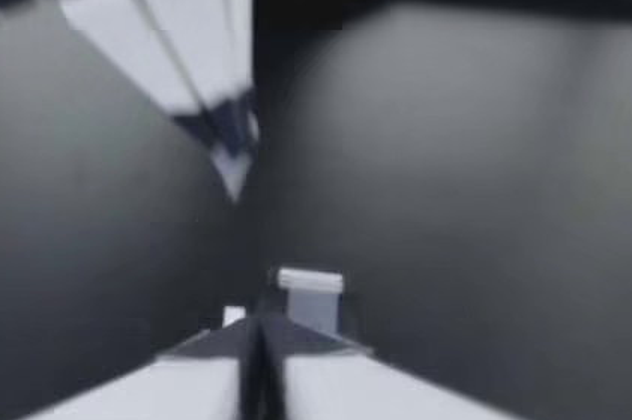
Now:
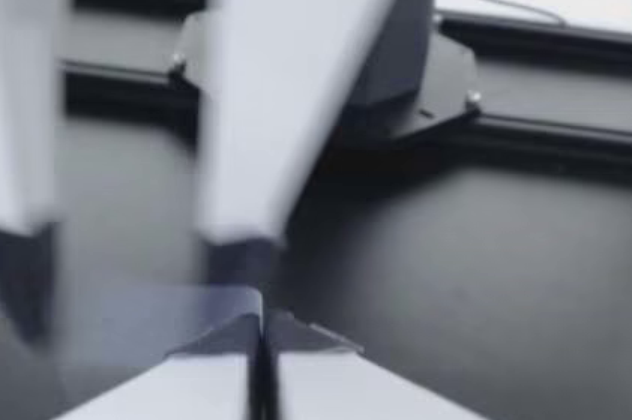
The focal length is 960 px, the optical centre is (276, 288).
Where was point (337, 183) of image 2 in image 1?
[282, 19]
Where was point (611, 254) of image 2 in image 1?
[522, 66]
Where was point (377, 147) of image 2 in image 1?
out of view
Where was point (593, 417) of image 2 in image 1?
[502, 194]
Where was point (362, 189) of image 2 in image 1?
[305, 23]
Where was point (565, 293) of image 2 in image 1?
[481, 99]
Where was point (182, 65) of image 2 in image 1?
out of view
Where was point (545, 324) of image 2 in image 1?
[464, 125]
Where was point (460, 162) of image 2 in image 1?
out of view
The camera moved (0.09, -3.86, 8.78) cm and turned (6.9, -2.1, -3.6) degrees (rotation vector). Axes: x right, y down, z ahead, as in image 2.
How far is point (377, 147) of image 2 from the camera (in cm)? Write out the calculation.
Match in image 1: out of view, so can't triangulate
Estimated depth ≈ 56.5 cm
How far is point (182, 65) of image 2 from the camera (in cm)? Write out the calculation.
Match in image 1: out of view, so can't triangulate
Estimated depth ≈ 60.4 cm
